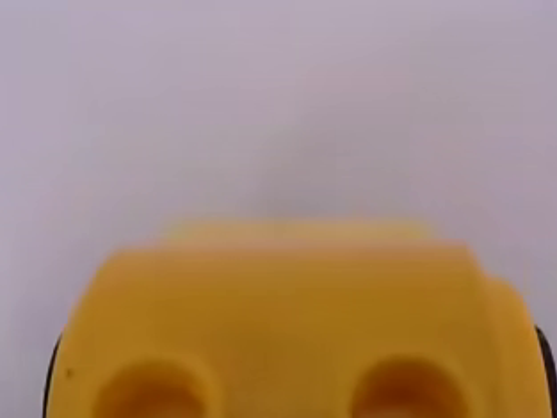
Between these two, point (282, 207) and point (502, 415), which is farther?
point (282, 207)

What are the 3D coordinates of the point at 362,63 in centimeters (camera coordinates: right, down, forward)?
(1.9, -3.4, 16.1)

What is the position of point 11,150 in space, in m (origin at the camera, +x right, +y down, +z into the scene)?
(-0.053, -0.012, 0.141)

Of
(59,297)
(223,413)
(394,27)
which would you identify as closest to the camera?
(223,413)

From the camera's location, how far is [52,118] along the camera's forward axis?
0.470 ft

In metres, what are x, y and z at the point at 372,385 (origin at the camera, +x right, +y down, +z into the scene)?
(0.009, 0.017, 0.065)

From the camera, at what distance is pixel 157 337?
67mm

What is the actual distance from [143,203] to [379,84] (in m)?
0.060

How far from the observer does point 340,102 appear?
15.9 centimetres

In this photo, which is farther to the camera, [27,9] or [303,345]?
[27,9]

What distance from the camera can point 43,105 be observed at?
143 millimetres

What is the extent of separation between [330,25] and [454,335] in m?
0.108

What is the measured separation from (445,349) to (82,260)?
9.4cm

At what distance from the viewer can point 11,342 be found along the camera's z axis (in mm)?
137

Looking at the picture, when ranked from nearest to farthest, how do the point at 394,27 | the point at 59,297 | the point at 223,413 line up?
the point at 223,413 < the point at 59,297 < the point at 394,27

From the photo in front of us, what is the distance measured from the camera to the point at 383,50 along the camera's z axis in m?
0.163

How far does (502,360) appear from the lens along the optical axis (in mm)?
68

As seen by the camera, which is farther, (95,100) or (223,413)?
(95,100)

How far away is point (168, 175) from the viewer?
5.81 inches

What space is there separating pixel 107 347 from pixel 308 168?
0.094 meters

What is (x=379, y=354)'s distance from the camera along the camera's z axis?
65 mm
